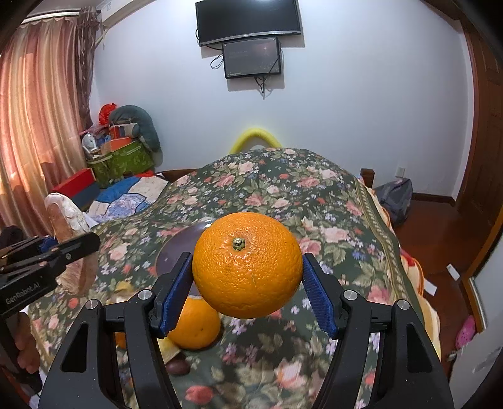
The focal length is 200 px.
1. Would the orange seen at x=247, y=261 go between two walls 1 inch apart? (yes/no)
No.
